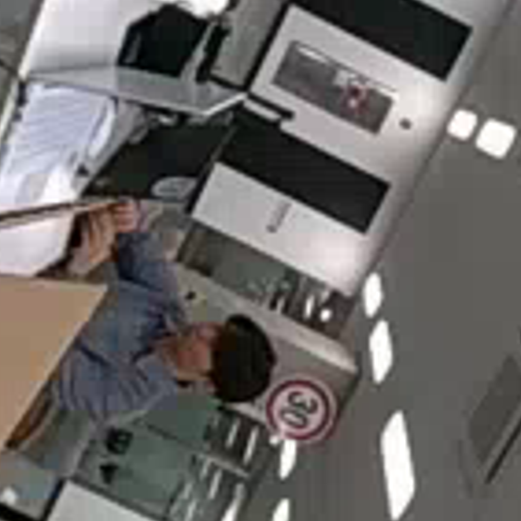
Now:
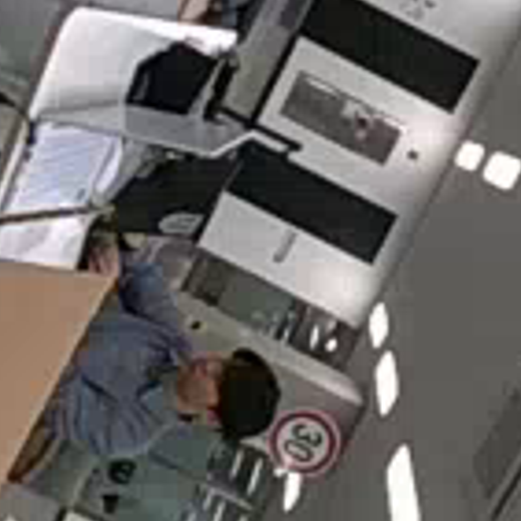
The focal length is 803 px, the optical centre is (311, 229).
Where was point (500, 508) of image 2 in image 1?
[494, 471]
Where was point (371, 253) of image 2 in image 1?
[364, 222]
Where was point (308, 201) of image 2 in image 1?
[301, 171]
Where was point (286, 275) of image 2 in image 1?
[279, 245]
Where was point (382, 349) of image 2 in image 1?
[376, 318]
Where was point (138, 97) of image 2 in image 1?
[129, 60]
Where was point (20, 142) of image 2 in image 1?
[10, 103]
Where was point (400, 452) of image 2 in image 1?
[395, 419]
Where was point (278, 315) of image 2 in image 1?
[273, 286]
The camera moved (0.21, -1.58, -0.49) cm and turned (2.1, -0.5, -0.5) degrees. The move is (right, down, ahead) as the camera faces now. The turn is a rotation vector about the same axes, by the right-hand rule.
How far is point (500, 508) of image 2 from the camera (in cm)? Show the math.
Same point in image 1: (494, 471)
Lens distortion: small
Corrected for the turn = (494, 471) rotated by (-2.1, 0.5, 0.5) degrees = (501, 506)
Shift in y = 506 - 508 = -2 px, too small to triangulate
Depth by eye ≈ 409.2 cm
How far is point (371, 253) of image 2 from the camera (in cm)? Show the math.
Same point in image 1: (364, 222)
Lens distortion: small
Corrected for the turn = (364, 222) rotated by (-2.1, 0.5, 0.5) degrees = (371, 252)
Shift in y = 252 - 253 = -1 px, too small to triangulate
Depth by eye ≈ 1064.1 cm
